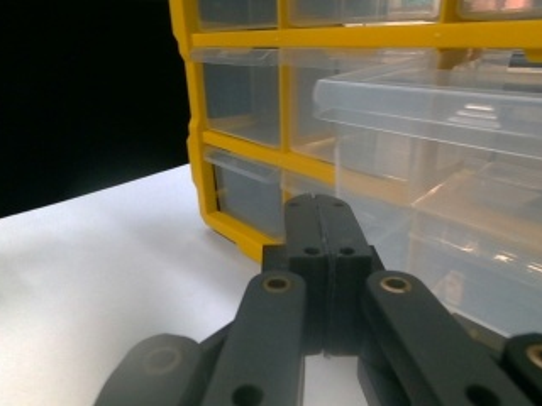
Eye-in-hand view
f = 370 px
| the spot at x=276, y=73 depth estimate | 0.284 metres. |
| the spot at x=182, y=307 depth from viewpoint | 0.316 metres. |
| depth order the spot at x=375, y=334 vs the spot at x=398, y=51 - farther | The spot at x=398, y=51. |
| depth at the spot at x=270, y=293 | 0.068 metres. |
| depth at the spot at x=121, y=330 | 0.293 metres. |
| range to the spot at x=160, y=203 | 0.518 metres. |
